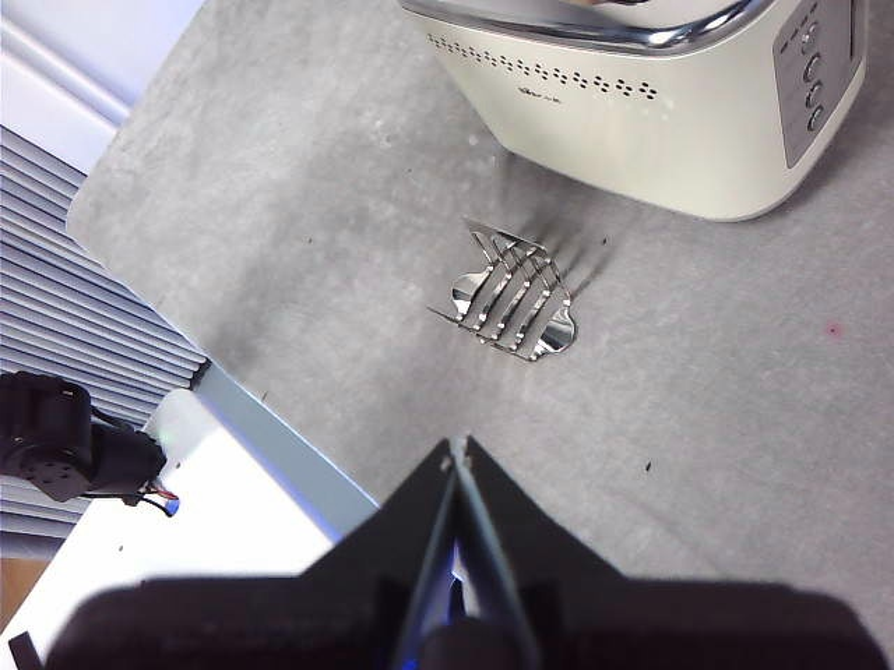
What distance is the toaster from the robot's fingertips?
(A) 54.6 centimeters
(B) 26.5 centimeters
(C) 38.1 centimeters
(B)
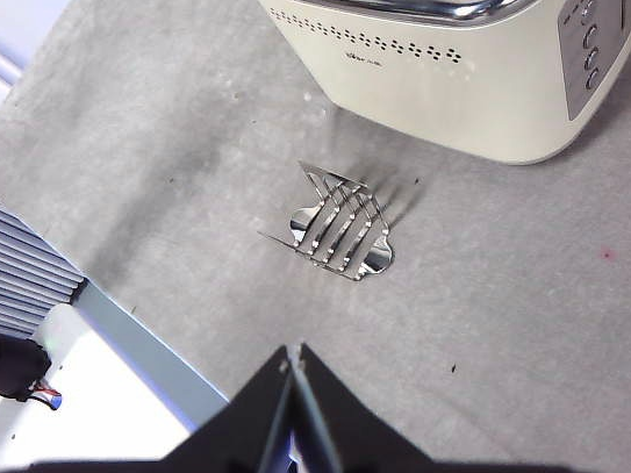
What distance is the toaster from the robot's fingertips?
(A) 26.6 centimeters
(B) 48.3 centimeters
(A)
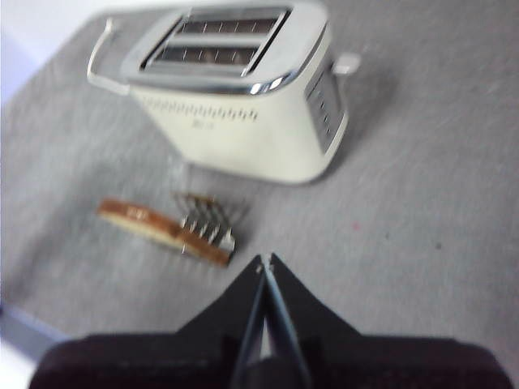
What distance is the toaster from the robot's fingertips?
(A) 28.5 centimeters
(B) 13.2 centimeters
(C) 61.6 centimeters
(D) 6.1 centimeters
(A)
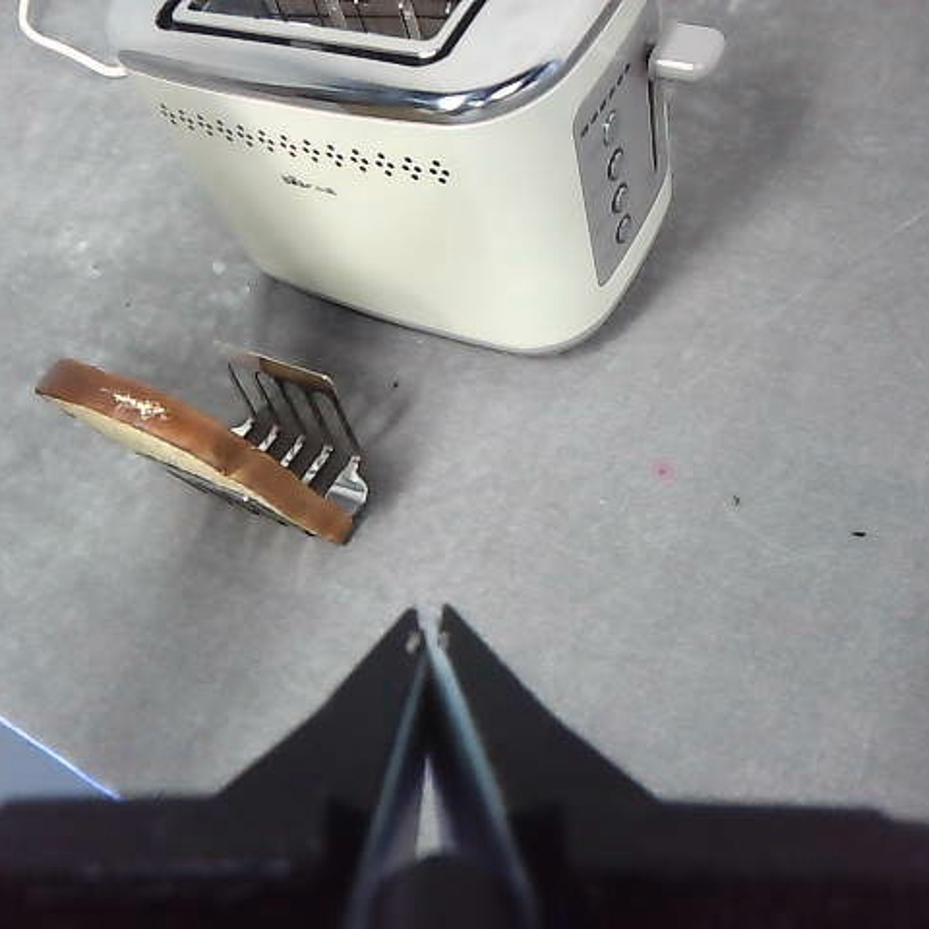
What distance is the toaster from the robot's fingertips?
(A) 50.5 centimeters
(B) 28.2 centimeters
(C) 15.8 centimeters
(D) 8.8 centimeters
(B)
